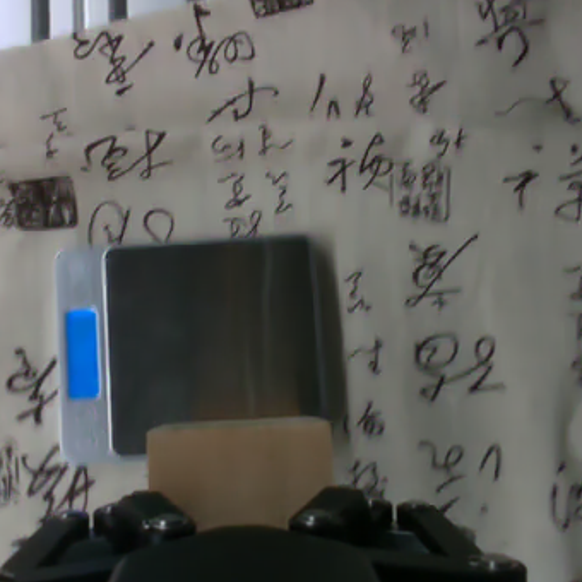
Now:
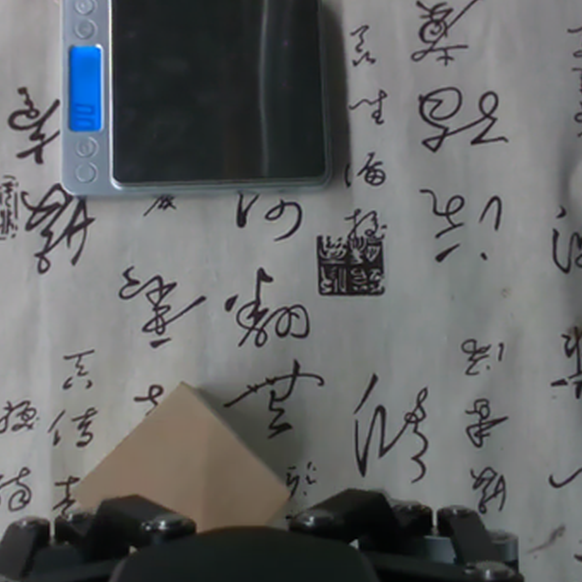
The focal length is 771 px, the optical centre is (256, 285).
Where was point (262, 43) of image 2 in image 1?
[257, 301]
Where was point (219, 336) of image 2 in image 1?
out of view
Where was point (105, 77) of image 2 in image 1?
[101, 342]
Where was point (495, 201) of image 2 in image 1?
[494, 450]
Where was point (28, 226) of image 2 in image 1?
[30, 492]
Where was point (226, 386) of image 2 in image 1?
out of view
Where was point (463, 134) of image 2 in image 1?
[459, 382]
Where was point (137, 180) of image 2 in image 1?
[137, 450]
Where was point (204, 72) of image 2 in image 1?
[200, 334]
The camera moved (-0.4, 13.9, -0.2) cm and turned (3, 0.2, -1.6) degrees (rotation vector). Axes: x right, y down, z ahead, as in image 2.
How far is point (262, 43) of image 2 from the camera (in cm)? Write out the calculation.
In image 1: (257, 301)
Lens distortion: small
Corrected for the turn = (257, 301) rotated by (-3, -0.2, 1.6) degrees = (253, 341)
Parallax in y = 341 - 43 = 298 px
Pixels from centre = 341 - 285 = 56 px
Depth = (focal length * move down - pixels from centre * move ahead) / parallax = (771 * 13.9 - 56 * (-0.2)) / 298 = (10716.9 - (-11.2)) / 298 = 10728.1 / 298 = 36.0 cm
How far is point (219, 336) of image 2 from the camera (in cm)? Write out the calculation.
In image 1: out of view, so can't triangulate
Estimated depth: about 34.9 cm
